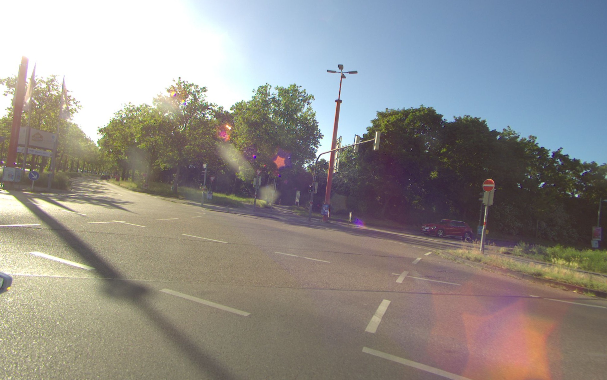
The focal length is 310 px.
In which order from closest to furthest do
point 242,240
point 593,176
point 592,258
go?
point 242,240 → point 592,258 → point 593,176

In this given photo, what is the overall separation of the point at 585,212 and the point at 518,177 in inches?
997

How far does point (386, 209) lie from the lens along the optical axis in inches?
1412

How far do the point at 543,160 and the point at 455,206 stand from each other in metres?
14.8

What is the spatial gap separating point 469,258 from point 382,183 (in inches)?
965

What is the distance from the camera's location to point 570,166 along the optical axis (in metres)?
41.1

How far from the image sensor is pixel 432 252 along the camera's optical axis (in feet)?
42.6

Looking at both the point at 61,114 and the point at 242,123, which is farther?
the point at 242,123

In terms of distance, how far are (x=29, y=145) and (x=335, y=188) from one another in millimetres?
30912

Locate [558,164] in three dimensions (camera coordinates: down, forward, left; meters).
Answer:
(-4.42, 42.23, -34.33)

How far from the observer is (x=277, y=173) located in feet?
139

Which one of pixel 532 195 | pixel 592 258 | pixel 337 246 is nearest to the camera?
pixel 337 246

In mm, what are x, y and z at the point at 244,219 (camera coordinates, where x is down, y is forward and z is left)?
(1161, 17507, 3413)

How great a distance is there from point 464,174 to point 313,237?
90.2 ft

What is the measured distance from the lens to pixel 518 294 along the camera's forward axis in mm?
6757

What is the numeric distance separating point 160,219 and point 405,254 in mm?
9279

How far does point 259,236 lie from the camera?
10.7 m

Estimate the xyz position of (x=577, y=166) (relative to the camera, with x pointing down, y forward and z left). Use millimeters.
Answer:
(-4148, 41865, -36535)

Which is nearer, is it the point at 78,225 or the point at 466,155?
the point at 78,225

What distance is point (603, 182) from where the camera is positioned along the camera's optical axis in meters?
40.9

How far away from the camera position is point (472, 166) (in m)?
33.7

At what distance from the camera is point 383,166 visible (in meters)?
32.0

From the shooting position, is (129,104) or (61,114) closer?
(61,114)
